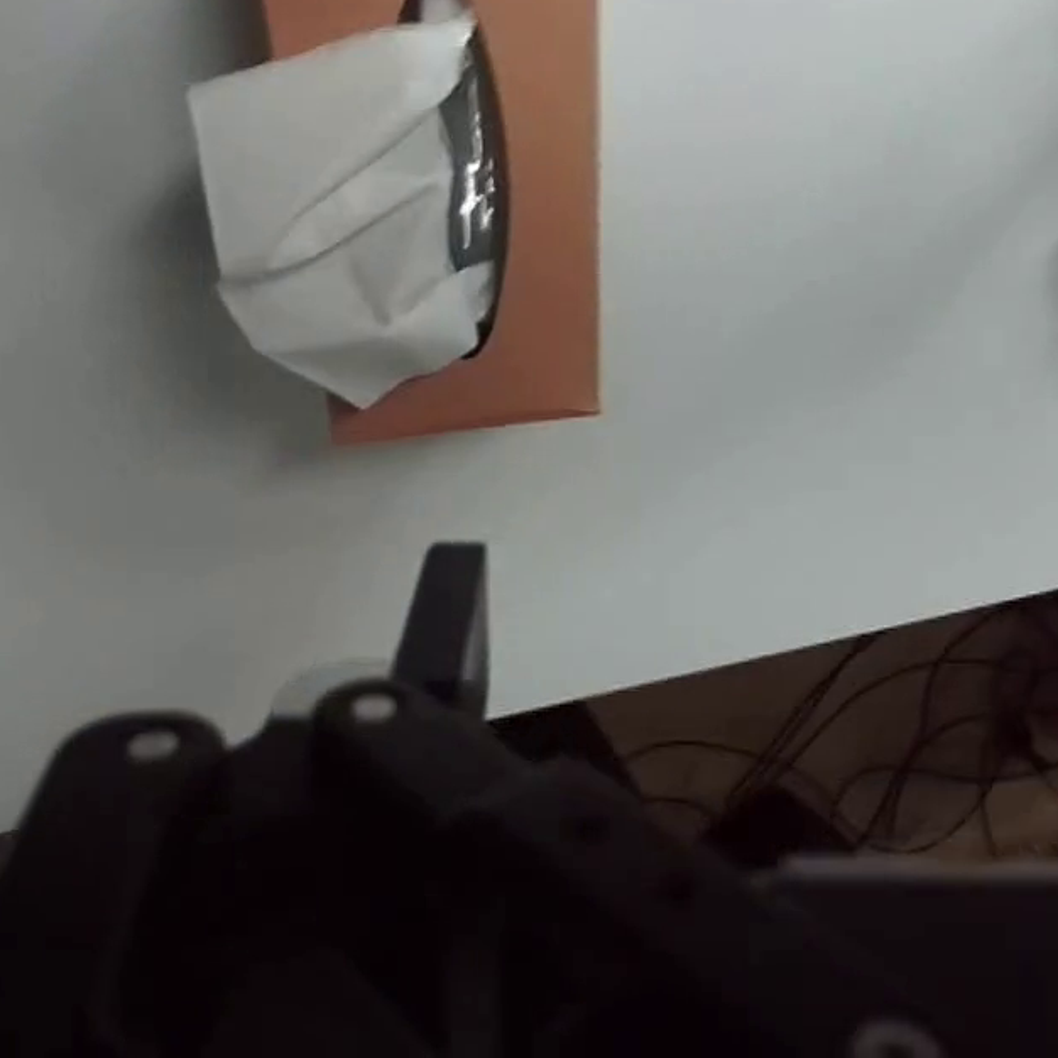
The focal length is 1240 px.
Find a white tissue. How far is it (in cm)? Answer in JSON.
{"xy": [357, 308], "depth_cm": 45.8}
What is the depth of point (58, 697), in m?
0.75
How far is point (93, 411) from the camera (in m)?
0.64
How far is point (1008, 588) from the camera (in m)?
0.87
